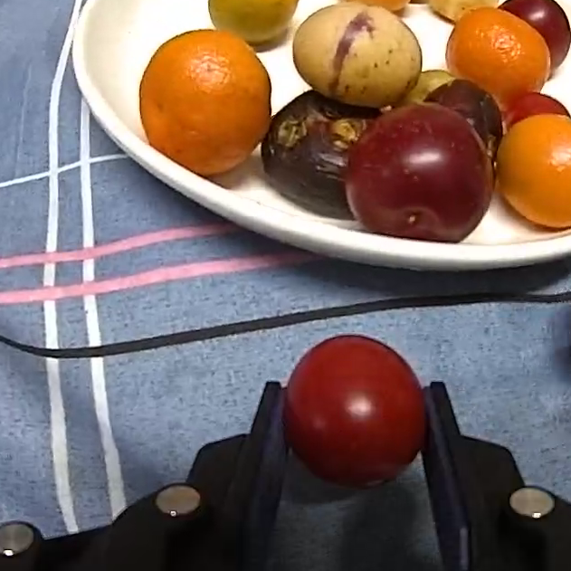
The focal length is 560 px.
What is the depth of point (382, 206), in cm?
13.9
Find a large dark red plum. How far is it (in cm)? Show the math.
Location: (418, 170)
Opposite edges: (346, 166), (492, 177)
Span in pixels = sqrt((492 - 346)**2 + (177 - 166)**2) = 146 px
Physical span ~ 3.8 cm
Depth = focal length * physical span / span in pixels = 560 * 3.8 / 146 = 14.6 cm
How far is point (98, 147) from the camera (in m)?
0.185
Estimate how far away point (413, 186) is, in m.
0.135
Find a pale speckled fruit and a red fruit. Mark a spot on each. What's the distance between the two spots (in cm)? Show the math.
Pale speckled fruit: pixel (357, 54), depth ~ 15.3 cm
Red fruit: pixel (355, 423), depth ~ 10.2 cm
Gap across the image ~ 9.0 cm
Depth gap = 15.3 - 10.2 = 5.1 cm
Total distance = sqrt(gap across the image**2 + depth gap**2) = sqrt(9.0**2 + 5.1**2) = 10.3 cm
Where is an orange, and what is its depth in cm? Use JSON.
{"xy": [205, 99], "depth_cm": 14.7}
